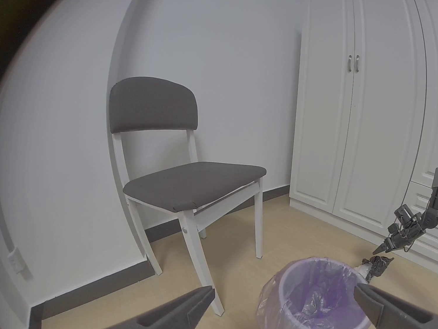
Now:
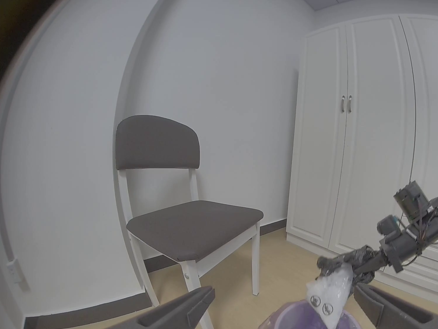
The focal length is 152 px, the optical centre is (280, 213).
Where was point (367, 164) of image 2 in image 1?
[375, 126]
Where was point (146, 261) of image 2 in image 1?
[147, 230]
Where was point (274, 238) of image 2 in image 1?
[278, 204]
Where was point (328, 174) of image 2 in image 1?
[333, 136]
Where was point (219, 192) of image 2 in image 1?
[219, 156]
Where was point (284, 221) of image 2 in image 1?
[287, 187]
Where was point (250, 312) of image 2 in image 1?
[253, 275]
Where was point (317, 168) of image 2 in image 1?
[322, 129]
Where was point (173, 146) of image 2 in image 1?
[169, 106]
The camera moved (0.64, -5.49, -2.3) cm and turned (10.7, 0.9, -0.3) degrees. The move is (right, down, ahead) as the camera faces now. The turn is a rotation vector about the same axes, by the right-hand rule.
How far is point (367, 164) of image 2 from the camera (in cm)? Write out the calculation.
Same point in image 1: (375, 126)
Lens distortion: too large to triangulate
Depth ≈ 76.9 cm
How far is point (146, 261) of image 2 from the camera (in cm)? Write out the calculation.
Same point in image 1: (147, 230)
Lens distortion: too large to triangulate
Depth ≈ 68.1 cm
